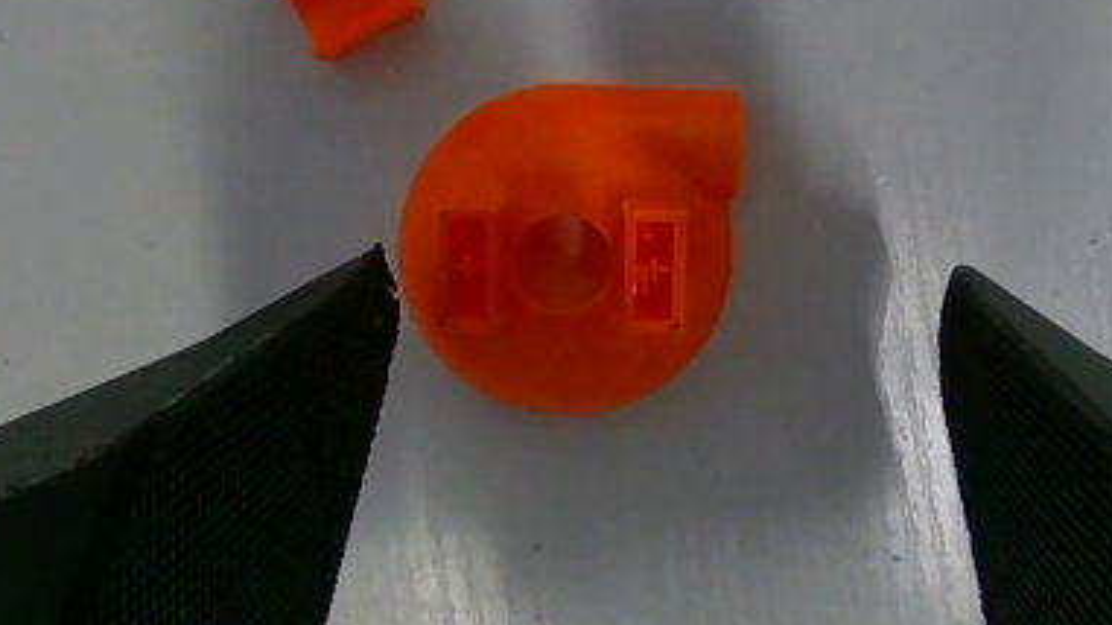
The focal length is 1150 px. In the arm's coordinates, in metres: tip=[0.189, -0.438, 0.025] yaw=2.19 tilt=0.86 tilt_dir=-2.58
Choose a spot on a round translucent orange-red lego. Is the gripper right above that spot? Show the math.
Round translucent orange-red lego: at (564, 284)
Spot straight below the gripper: (659, 285)
Gap right in the image ≈ -0.013 m
Gap up in the image ≈ -0.001 m
Image right, in the arm's axes = (cos(yaw), sin(yaw)) = (cos(2.19), sin(2.19)) = (-0.580, 0.814)
Image up, in the arm's axes = (-sin(yaw), cos(yaw)) = (-0.814, -0.580)
Move = gap right * image right + gap up * image up = -0.013 * (-0.580, 0.814) + (-0.001) * (-0.814, -0.580) = (0.008, -0.010) m
Target = tip + move = (0.189, -0.438) + (0.008, -0.010) = (0.197, -0.448) m
Length of the move = sqrt(0.008^2 + (-0.010)^2) = 0.013 m
Lined up (within 0.02 m)? 0.013 < 0.02, so yes
